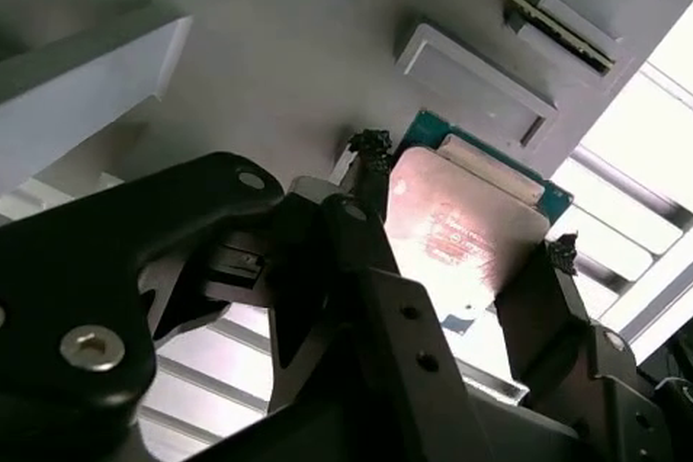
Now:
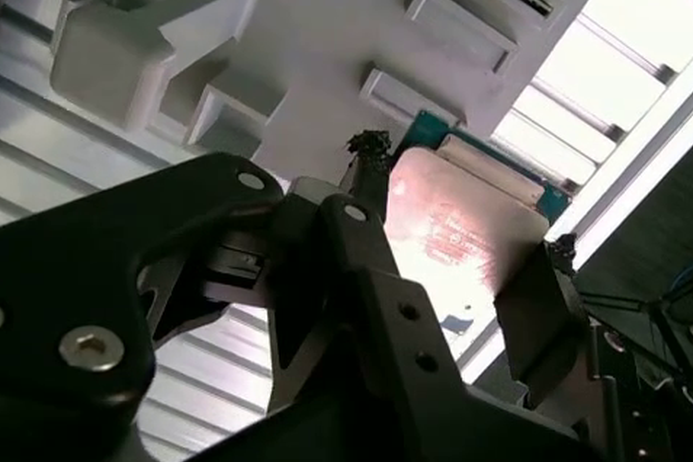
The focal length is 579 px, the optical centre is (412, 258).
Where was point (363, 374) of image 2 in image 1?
on the gripper
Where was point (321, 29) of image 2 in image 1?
[276, 84]
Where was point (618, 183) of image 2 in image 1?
[680, 280]
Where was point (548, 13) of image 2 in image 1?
[607, 70]
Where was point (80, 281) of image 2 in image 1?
on the gripper
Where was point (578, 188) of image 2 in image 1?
[627, 284]
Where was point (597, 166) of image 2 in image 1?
[654, 258]
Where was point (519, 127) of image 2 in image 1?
hidden
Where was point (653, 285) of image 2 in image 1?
hidden
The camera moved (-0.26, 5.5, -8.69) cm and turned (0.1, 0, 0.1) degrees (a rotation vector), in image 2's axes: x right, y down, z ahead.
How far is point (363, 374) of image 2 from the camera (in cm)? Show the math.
Match in image 1: it moves with the camera, so can't triangulate
Depth by eye ≈ 8.0 cm
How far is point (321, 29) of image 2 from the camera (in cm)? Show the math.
Match in image 1: (276, 84)
Lens distortion: small
With the camera's turn undone = (276, 84) rotated by (-0.1, 0, -0.1) degrees = (276, 85)
Shift in y = 85 - 29 = 56 px
Pixels from centre = 85 - 258 = -173 px
Depth = (focal length × move down - pixels from centre × move ahead) / shift = (579 × 5.5 - (-173) × (-8.69)) / 56 = (3184.5 - 1503.37) / 56 = 1681.13 / 56 = 30.0 cm
